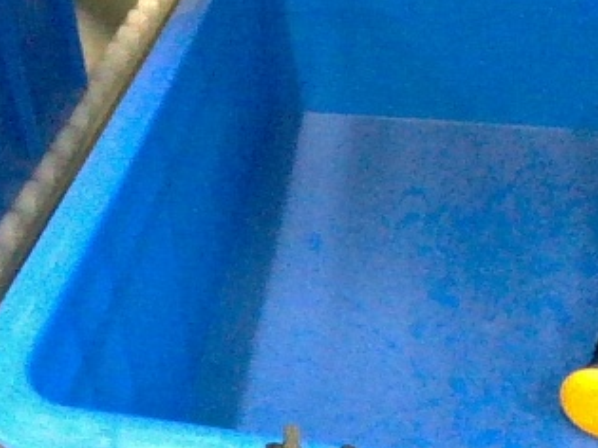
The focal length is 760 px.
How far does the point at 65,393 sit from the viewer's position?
208 mm

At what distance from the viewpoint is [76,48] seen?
2.085 ft

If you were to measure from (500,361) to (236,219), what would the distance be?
0.176 m

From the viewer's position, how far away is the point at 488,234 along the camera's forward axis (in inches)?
19.76

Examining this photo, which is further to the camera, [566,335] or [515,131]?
[515,131]

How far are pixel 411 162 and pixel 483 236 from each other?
9.3 cm

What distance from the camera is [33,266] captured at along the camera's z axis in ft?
0.688

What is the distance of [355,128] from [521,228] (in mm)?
162

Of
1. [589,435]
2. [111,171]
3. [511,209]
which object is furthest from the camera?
[511,209]

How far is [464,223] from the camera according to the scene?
20.14 inches

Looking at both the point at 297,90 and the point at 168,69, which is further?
the point at 297,90

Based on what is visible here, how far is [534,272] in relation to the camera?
18.49 inches

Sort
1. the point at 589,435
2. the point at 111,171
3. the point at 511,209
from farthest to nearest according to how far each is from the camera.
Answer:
the point at 511,209, the point at 589,435, the point at 111,171

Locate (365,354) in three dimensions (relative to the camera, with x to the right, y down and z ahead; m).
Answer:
(0.036, 0.072, 0.415)

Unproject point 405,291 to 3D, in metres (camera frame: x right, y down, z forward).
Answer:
(0.063, 0.041, 0.458)

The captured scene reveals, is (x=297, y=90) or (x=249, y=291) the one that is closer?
(x=249, y=291)

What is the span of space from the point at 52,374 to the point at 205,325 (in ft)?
0.696

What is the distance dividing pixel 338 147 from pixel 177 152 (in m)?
0.278

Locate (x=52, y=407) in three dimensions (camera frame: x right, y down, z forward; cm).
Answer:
(-5.7, 4.2, 17.0)

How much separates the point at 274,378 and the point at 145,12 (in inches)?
19.08

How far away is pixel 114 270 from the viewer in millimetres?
246

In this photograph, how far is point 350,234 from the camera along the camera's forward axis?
1.642ft

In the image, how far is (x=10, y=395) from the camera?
0.171 m
